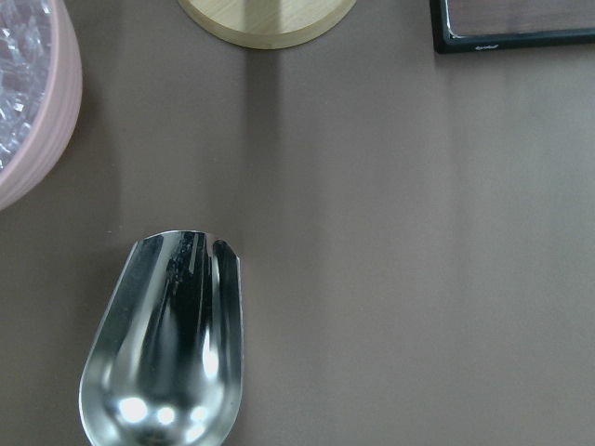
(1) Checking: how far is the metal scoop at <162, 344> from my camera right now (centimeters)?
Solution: About 26.5 cm.
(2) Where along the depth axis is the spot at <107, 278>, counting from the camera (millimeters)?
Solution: About 298 mm.
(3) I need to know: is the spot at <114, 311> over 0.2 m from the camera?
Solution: Yes.
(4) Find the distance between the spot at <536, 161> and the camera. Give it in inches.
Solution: About 12.1 in.
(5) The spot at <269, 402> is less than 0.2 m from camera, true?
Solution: No.
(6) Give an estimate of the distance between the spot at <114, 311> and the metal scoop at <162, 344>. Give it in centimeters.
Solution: About 3.7 cm.
